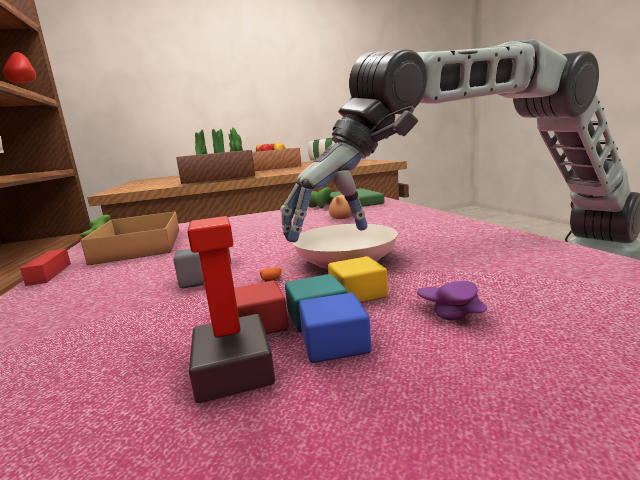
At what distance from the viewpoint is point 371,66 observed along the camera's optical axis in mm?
478

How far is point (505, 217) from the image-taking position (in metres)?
4.49

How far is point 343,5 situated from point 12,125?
3497 millimetres

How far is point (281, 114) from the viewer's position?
170.40 inches

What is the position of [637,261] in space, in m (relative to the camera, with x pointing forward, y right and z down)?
(0.757, 0.650, 0.044)

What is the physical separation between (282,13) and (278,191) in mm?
2598

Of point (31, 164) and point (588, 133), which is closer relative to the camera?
point (588, 133)

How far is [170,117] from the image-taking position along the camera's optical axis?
13.158 ft

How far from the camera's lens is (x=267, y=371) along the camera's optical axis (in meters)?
0.46

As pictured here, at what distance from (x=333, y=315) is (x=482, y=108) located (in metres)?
5.19

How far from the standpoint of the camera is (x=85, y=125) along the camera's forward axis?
3.81 meters

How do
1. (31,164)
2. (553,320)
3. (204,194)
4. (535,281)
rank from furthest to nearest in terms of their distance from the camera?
1. (31,164)
2. (204,194)
3. (535,281)
4. (553,320)

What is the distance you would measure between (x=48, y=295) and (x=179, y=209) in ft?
5.50

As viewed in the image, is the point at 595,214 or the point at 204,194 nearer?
the point at 595,214

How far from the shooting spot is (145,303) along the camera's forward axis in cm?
77.7

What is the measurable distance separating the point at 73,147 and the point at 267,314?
4.20m

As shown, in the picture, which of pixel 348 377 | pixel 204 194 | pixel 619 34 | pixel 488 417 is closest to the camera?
pixel 488 417

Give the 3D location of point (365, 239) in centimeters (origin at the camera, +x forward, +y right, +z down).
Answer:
(100.7, 12.4, -0.1)

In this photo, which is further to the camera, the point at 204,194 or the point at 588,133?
the point at 204,194

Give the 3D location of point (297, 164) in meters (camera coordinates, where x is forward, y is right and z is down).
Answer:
(3.240, -0.197, -0.662)

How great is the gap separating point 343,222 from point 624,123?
3.35 m

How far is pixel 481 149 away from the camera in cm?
501.3

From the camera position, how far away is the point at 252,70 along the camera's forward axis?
13.573ft
